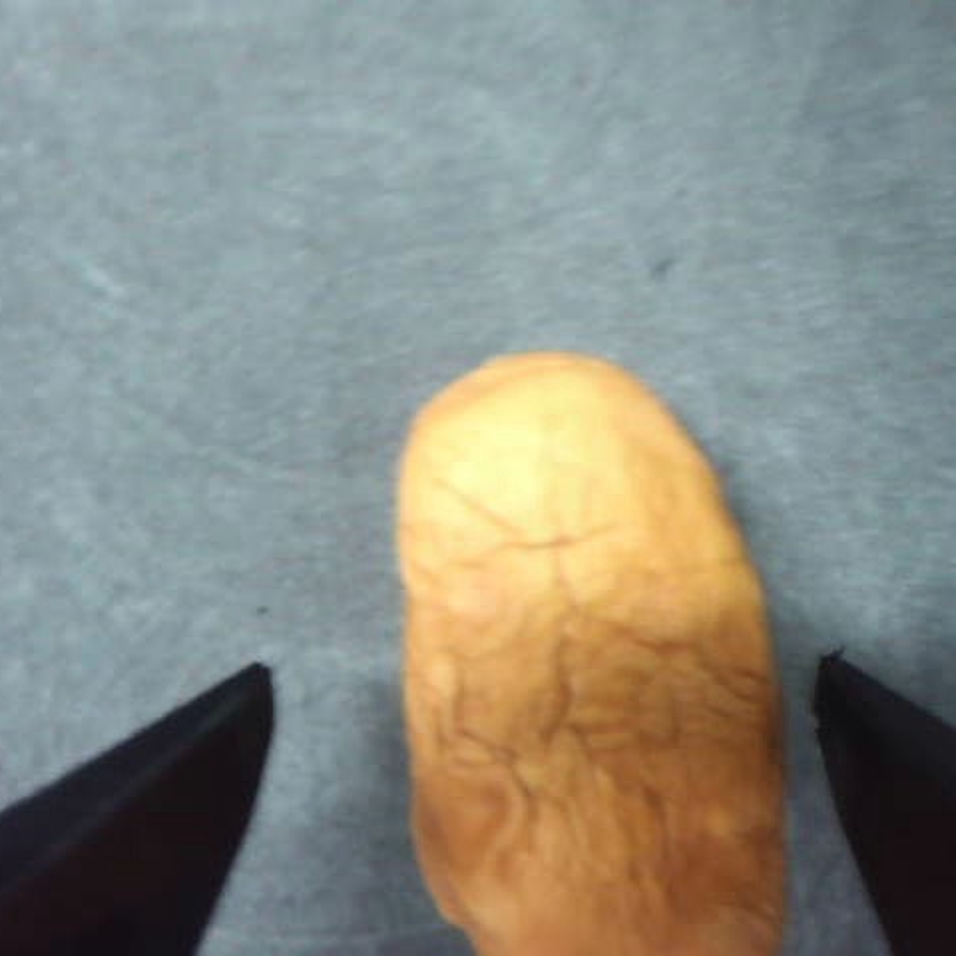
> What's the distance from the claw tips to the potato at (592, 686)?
0.007 m.
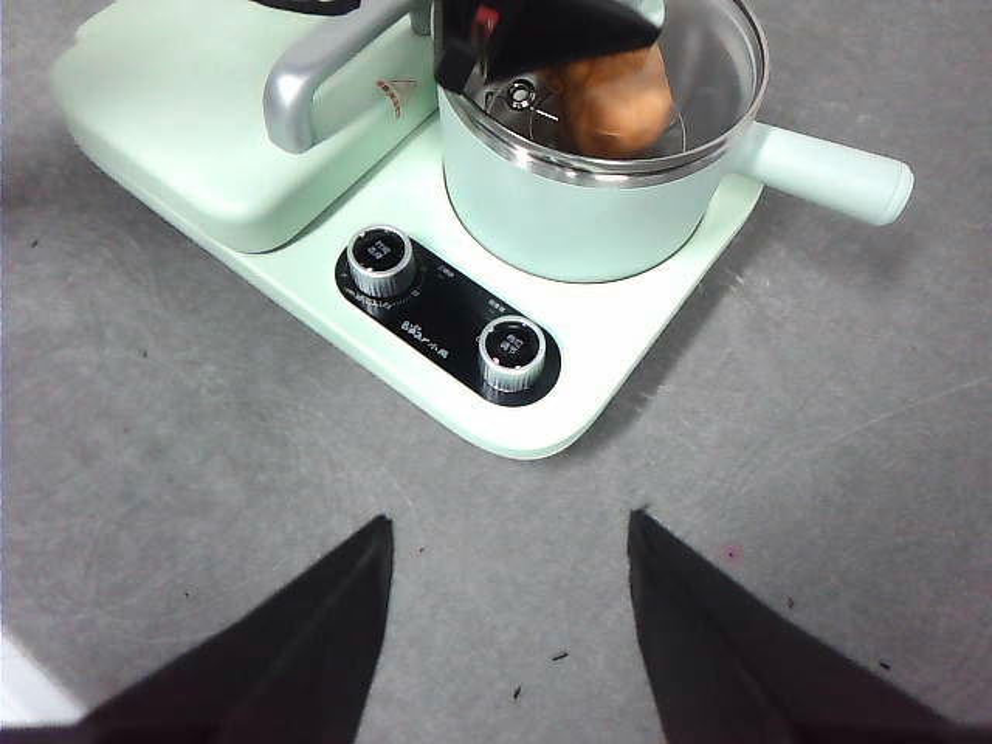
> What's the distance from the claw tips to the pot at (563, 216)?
0.225 m.
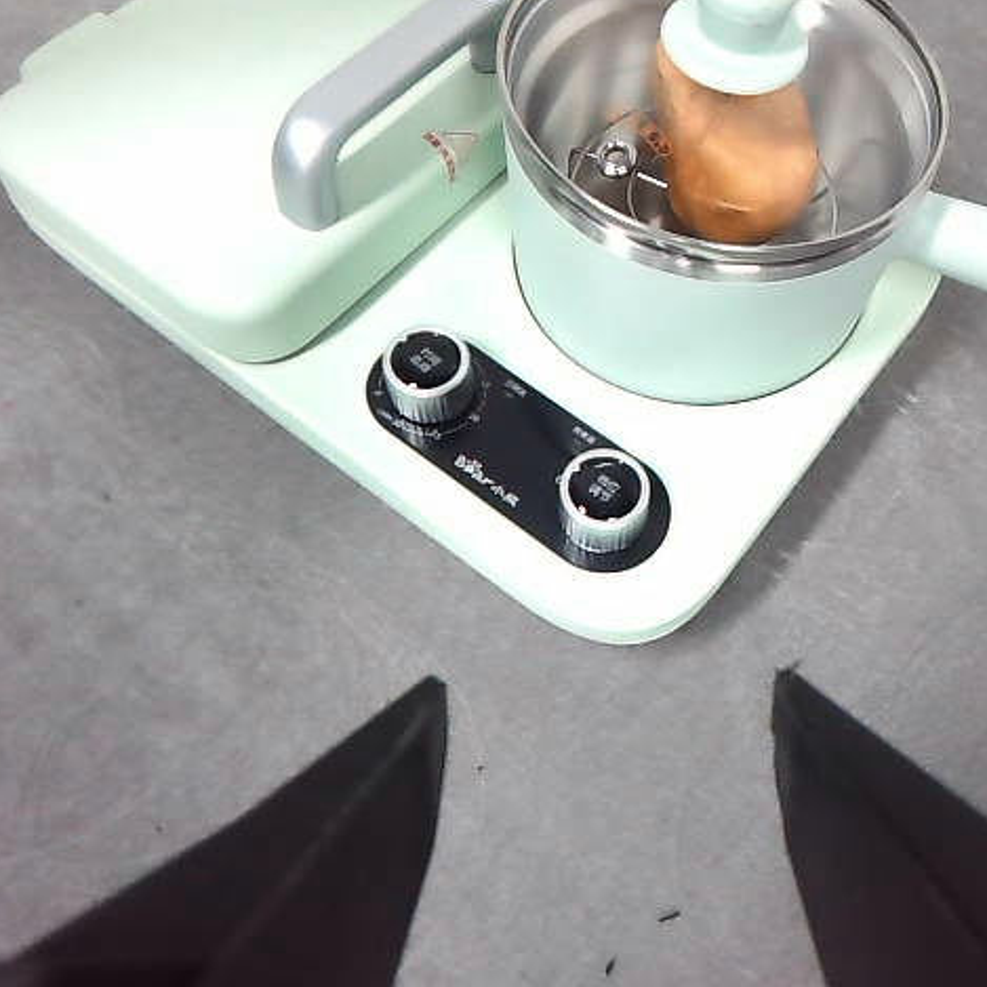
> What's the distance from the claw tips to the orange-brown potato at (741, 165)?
0.259 m.
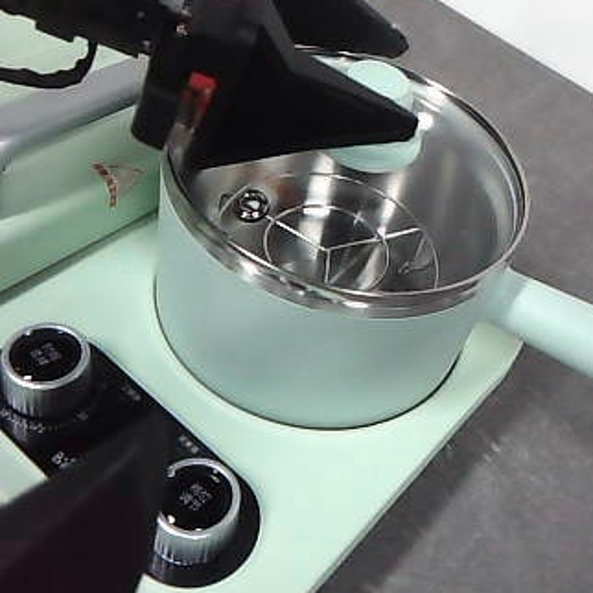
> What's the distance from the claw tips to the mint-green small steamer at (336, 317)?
0.187 m.
